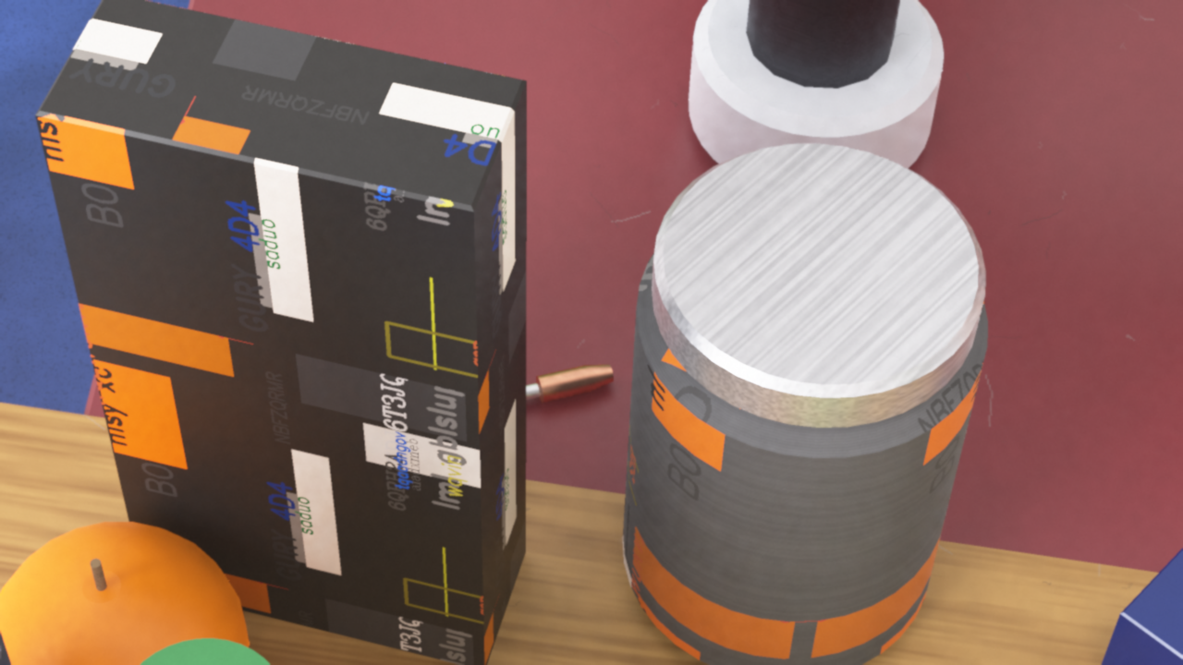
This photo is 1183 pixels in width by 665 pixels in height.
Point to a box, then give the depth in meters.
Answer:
(306, 313), 0.514 meters

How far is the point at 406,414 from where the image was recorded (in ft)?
1.750

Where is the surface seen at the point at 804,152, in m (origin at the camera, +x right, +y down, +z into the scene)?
(0.050, -0.042, 0.560)

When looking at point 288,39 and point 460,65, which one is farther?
point 460,65

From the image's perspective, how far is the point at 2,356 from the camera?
5.259 ft

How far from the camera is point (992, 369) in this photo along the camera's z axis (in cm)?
67.9

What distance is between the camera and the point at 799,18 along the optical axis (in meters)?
0.679

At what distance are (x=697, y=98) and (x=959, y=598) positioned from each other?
0.583ft

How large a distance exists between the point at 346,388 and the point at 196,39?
0.085 meters

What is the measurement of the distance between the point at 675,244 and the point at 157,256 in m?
0.116

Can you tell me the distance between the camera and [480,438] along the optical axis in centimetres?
53.4

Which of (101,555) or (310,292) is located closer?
(310,292)

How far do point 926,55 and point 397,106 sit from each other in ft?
0.855

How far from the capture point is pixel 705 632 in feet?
1.964

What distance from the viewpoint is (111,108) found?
487 millimetres

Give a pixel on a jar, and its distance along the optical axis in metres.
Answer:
(798, 405), 0.521 metres

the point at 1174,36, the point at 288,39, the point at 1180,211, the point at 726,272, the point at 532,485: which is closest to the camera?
the point at 288,39

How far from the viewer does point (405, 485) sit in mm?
556

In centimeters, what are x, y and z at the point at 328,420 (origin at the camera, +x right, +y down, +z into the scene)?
(-6.0, 2.0, 54.4)
